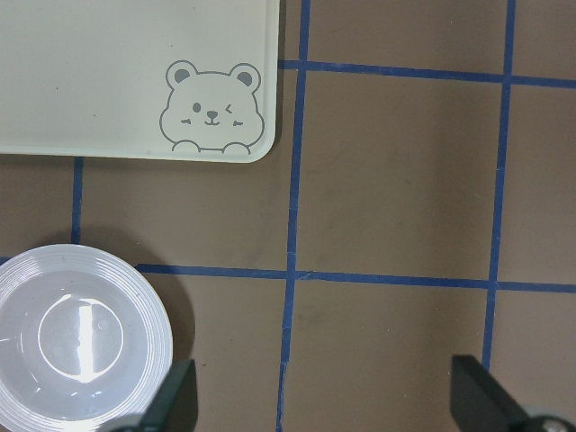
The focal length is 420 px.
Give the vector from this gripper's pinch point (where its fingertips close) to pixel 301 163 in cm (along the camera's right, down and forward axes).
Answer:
(-0.2, -11.7, 31.6)

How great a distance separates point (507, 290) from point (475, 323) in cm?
5.4

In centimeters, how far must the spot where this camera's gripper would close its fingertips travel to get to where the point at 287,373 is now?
35.2

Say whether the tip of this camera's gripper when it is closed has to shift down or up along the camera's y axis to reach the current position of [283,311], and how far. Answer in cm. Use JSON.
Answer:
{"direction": "down", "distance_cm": 5.5}

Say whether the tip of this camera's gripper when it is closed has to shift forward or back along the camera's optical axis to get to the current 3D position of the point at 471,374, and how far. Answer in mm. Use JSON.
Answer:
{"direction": "back", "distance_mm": 29}

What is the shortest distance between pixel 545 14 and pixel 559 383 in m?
0.437

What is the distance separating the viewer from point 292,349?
48.6 centimetres

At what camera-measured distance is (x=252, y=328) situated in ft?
1.585

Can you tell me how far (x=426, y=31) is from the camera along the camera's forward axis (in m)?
0.473

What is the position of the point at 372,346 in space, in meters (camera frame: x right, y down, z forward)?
(0.093, 0.157, 0.489)

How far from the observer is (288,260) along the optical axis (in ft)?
1.578

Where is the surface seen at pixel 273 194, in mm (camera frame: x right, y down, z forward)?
(-23, -21, 476)

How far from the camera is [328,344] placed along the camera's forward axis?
19.18 inches

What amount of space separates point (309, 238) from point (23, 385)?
0.357m

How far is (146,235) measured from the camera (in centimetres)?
47.4

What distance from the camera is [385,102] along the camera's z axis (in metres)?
0.476

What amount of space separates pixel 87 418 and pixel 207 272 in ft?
0.682

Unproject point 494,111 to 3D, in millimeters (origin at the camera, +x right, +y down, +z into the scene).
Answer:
(233, -118, 480)

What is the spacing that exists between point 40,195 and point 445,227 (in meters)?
0.464

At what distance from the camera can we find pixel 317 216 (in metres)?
0.480

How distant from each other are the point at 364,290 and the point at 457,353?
0.447 ft

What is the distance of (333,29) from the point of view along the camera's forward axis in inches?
18.50

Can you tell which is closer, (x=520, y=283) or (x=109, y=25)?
(x=109, y=25)
